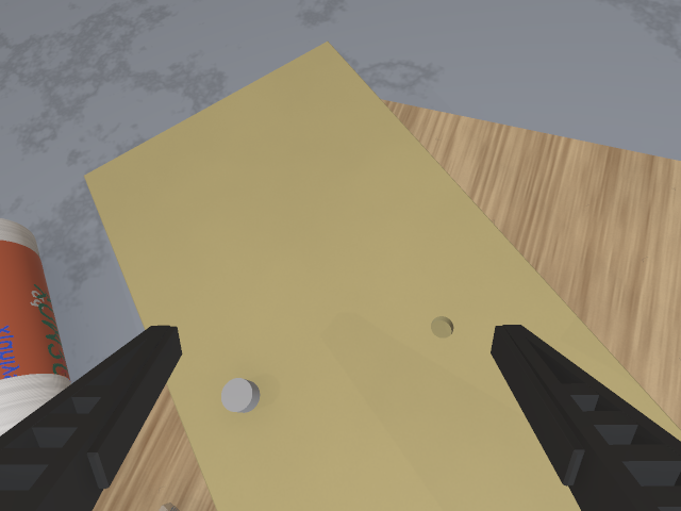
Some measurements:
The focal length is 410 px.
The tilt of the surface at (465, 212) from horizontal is 0 degrees.
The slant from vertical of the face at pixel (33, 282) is 2 degrees.
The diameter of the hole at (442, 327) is 0.8 cm.
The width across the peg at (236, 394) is 1.0 cm.
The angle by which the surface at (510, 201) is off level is 0 degrees.
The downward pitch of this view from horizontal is 66 degrees.
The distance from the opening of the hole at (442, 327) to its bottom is 0.6 cm.
